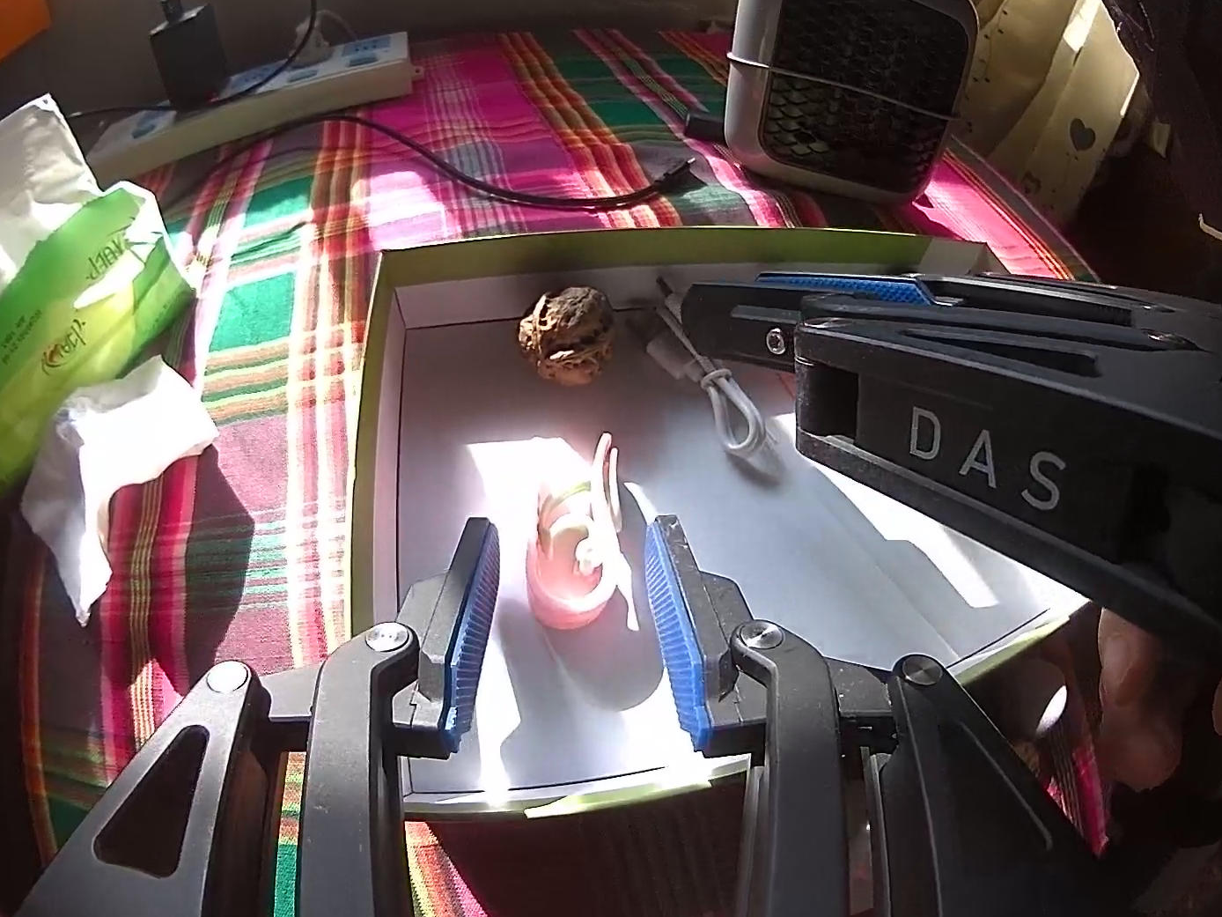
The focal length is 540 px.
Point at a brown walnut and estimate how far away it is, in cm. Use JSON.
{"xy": [566, 334], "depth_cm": 14.6}
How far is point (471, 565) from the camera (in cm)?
9.9
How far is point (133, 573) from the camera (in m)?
0.121
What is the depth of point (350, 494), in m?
0.104
